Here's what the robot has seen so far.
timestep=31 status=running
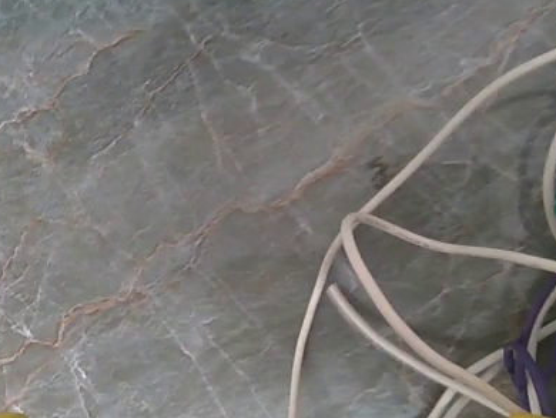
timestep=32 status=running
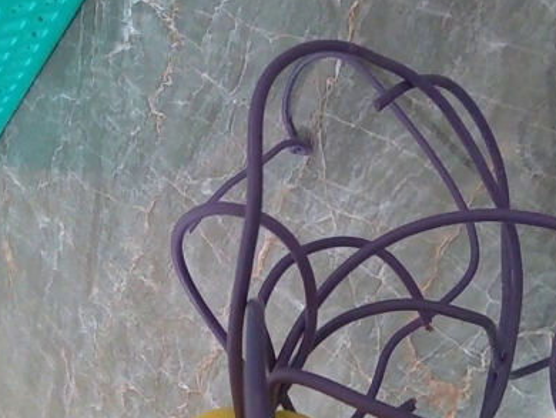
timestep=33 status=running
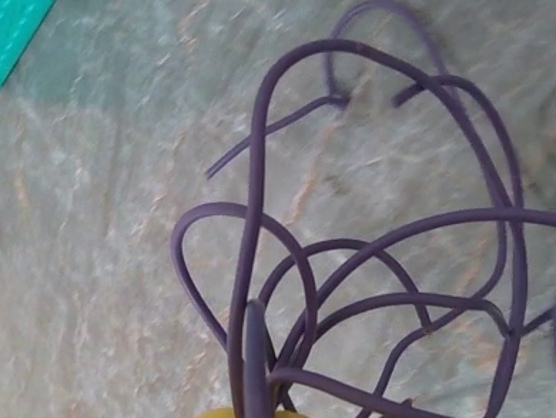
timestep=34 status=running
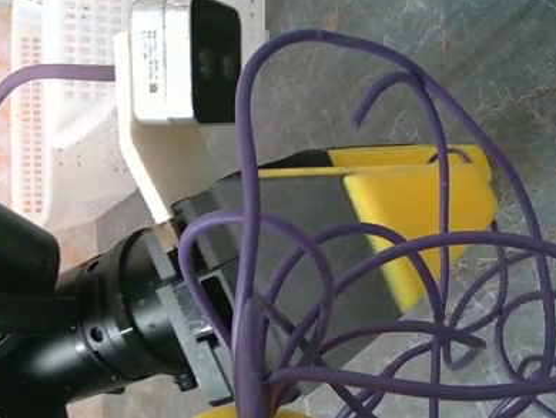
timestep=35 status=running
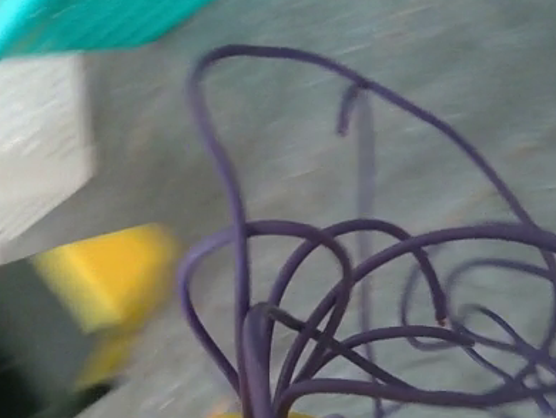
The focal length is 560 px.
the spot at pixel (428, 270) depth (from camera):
19 cm
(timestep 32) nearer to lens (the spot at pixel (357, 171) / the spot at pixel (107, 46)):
the spot at pixel (357, 171)
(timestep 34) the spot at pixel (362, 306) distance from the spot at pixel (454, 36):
16 cm
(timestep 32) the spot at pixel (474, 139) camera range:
13 cm
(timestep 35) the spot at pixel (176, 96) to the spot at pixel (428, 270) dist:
18 cm
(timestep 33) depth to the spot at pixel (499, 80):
12 cm
